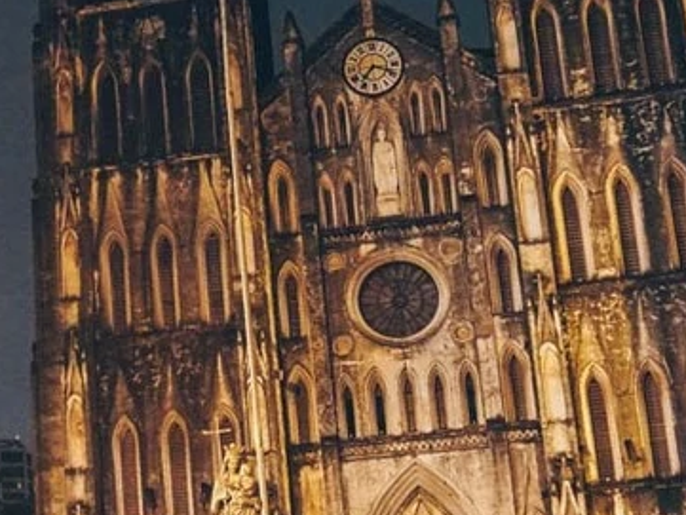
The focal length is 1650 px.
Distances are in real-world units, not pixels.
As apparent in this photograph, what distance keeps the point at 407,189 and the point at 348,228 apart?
1714 millimetres

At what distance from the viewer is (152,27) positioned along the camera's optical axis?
40.8m

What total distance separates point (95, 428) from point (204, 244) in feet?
16.6

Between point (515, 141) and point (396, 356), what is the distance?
566cm

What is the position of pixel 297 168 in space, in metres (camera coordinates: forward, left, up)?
(39.73, 1.10, 2.15)

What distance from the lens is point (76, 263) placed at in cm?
3876

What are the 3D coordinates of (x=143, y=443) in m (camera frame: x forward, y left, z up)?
(38.34, 4.66, -4.36)

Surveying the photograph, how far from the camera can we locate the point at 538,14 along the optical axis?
40027mm

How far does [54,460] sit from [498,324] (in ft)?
35.2

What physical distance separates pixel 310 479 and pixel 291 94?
941cm

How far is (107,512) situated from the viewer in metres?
38.0

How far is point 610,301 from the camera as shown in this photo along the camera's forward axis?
38.1 metres

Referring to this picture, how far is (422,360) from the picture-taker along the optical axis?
38637mm

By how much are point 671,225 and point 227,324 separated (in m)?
10.4

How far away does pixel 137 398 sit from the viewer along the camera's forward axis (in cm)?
3857

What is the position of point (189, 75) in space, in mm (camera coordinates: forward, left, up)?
(40302, 3772, 4484)

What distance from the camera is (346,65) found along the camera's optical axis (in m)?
40.5

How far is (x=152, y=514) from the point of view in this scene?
38035 millimetres
